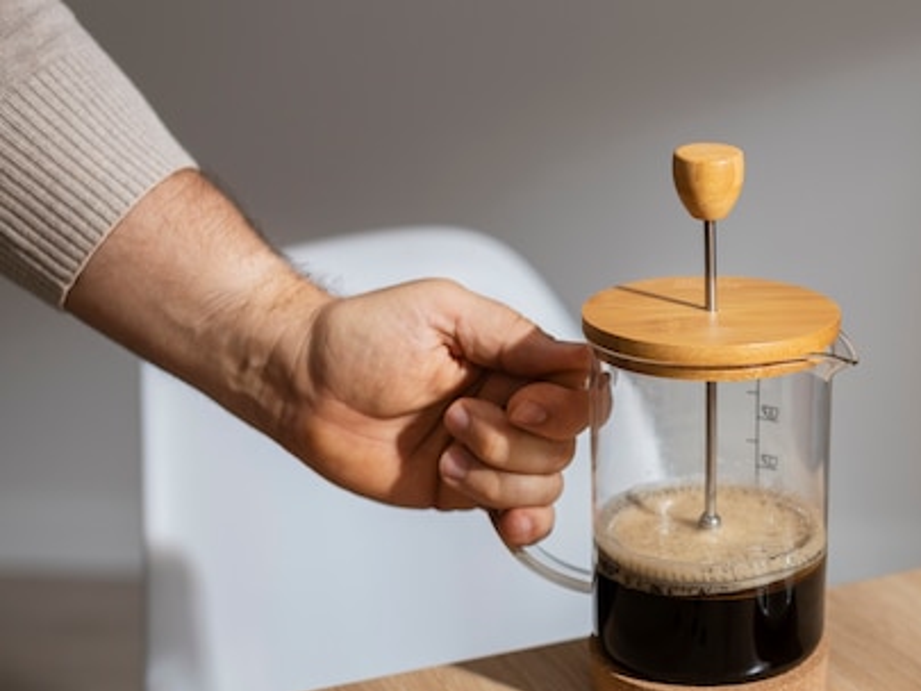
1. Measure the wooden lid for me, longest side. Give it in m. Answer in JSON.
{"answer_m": 0.103}
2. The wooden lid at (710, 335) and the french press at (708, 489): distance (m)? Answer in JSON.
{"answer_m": 0.087}
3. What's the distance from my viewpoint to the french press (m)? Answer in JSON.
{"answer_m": 1.205}
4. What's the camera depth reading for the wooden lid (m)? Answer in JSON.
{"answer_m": 1.145}
